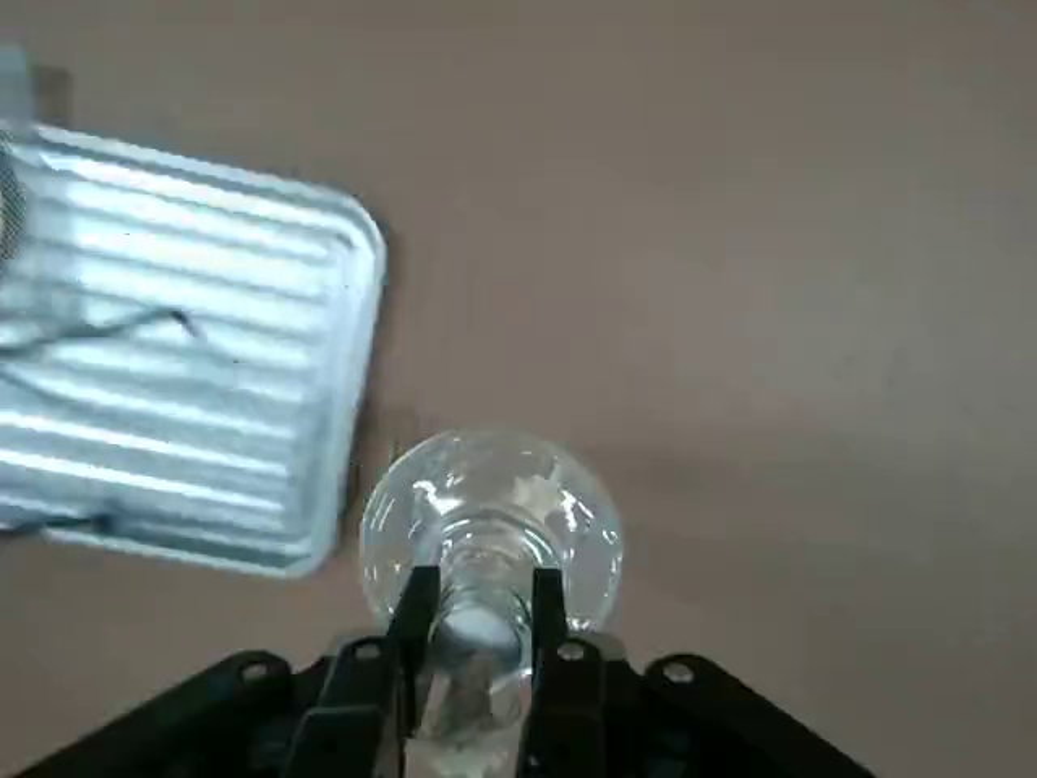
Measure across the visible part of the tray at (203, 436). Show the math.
Actual size ~ 20.0 cm
Opposite edges: (134, 552), (206, 162)
Size in the image = sqrt((206 - 134)**2 + (552 - 162)**2) = 397 px
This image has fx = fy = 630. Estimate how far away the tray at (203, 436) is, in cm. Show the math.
Distance = focal length * actual size / size in the image = 630 * 20.0 / 397 = 31.7 cm
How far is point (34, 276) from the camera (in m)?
0.309
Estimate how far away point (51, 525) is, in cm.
32.0
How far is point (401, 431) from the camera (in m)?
0.332
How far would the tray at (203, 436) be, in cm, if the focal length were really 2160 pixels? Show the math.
Distance = focal length * actual size / size in the image = 2160 * 20.0 / 397 = 108.8 cm
